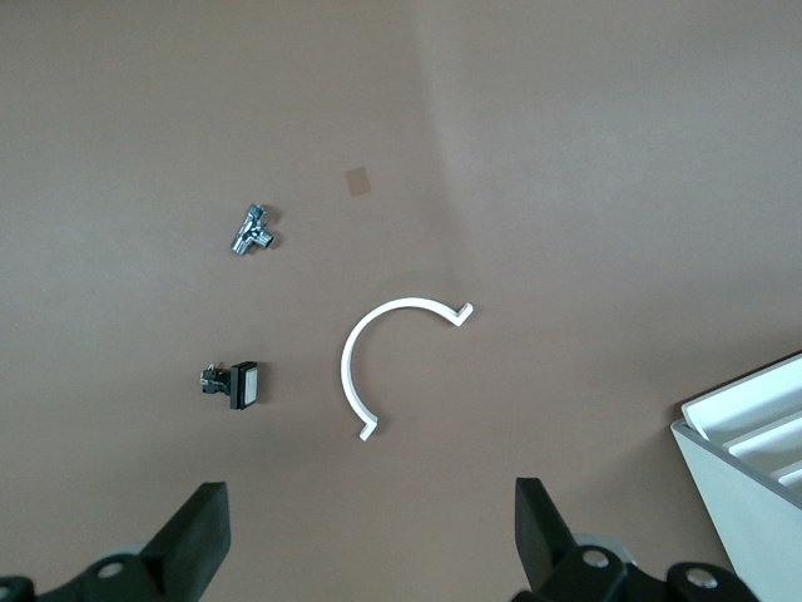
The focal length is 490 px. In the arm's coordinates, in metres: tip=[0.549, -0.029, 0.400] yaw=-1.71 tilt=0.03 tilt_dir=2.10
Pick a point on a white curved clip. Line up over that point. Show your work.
White curved clip: pixel (414, 301)
Spot straight below the gripper: (405, 321)
Gap right in the picture ≈ 0.011 m
Gap up in the picture ≈ 0.025 m
Picture right, in the arm's axes = (cos(yaw), sin(yaw)) = (cos(-1.71), sin(-1.71)) = (-0.139, -0.990)
Picture up, in the arm's axes = (-sin(yaw), cos(yaw)) = (0.990, -0.139)
Move = gap right · picture right + gap up · picture up = 0.011 · (-0.139, -0.990) + 0.025 · (0.990, -0.139) = (0.023, -0.014) m
New position = tip + move = (0.549, -0.029) + (0.023, -0.014) = (0.572, -0.043) m
Length of the move = √(0.023² + (-0.014)²) = 0.027 m
Already lined up (within 0.02 m)? 0.027 ≥ 0.02, so no
